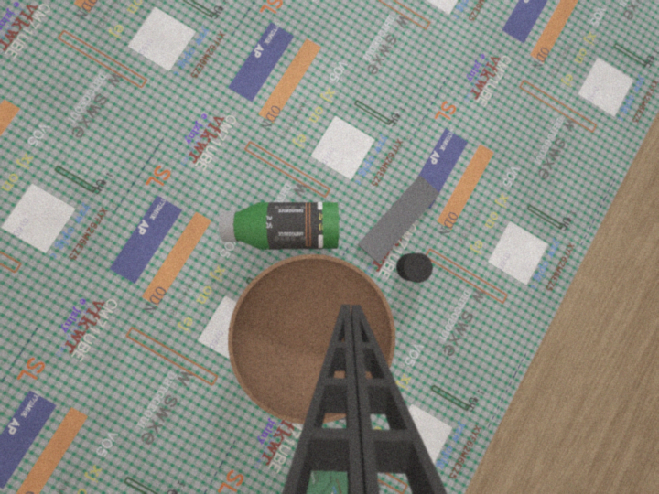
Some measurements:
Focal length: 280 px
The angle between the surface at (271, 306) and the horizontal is 38°.
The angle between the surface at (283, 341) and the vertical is 60°.
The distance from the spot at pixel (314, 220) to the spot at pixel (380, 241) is 3.2 in.
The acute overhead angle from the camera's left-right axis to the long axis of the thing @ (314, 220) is 1°.
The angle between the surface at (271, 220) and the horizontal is 4°.
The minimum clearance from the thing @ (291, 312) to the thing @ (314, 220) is 0.4 in.
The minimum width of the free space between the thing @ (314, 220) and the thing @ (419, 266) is 2.6 in.
